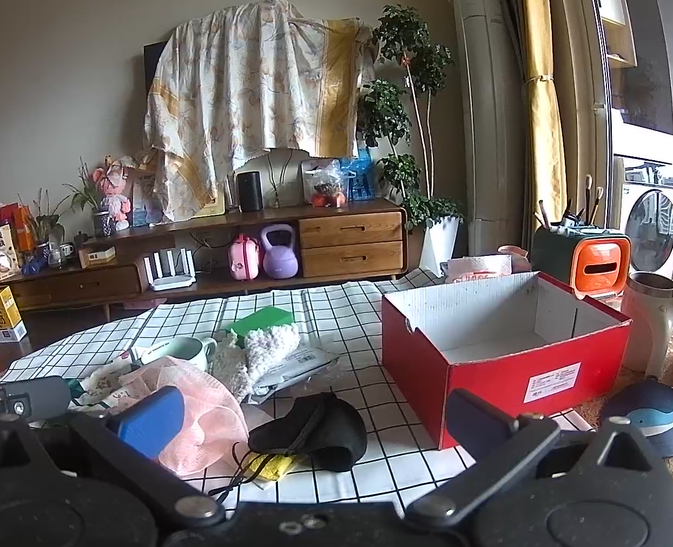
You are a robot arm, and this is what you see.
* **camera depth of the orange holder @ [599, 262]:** 644 mm
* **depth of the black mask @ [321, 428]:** 364 mm
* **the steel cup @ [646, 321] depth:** 406 mm
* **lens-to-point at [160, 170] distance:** 1828 mm
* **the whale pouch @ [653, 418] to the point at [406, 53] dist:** 1842 mm
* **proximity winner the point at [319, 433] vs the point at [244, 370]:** the point at [319, 433]
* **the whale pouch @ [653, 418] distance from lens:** 331 mm
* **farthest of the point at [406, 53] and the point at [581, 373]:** the point at [406, 53]
